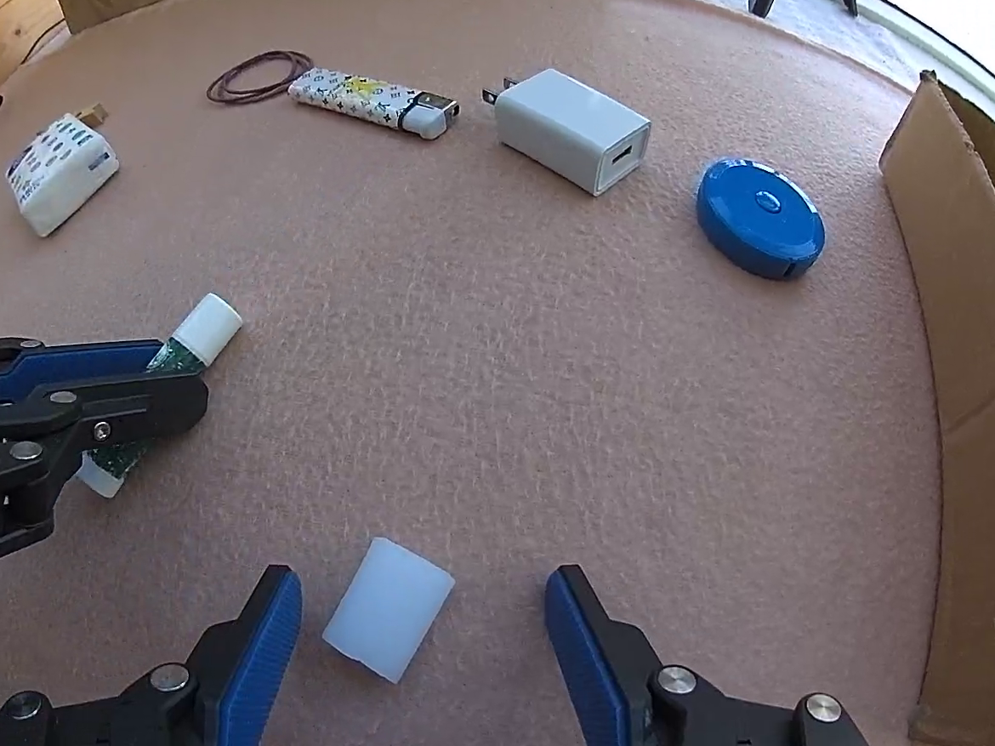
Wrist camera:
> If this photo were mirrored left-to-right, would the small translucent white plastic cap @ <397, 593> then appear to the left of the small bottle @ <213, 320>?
yes
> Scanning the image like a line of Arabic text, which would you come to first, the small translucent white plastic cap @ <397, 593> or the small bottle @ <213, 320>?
the small translucent white plastic cap
